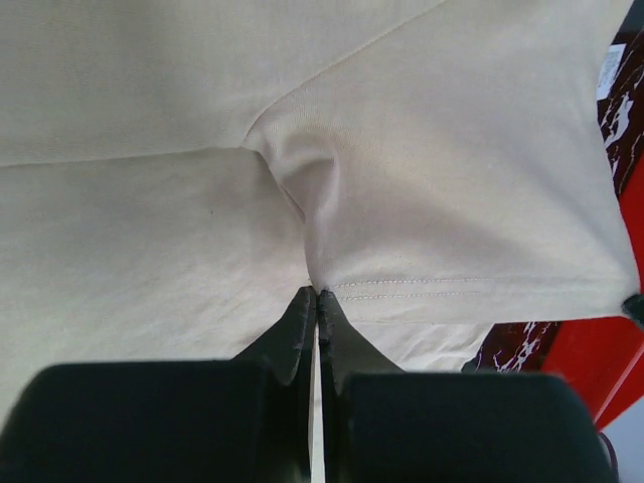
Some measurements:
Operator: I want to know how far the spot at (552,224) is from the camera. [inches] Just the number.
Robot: 7.8
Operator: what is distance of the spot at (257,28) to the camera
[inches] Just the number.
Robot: 4.8
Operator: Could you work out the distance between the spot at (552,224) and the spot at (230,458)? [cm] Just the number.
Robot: 21.0
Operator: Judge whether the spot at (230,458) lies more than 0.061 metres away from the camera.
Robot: No.
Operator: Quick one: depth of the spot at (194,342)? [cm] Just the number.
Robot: 18.2
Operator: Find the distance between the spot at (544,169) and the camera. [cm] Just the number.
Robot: 20.4
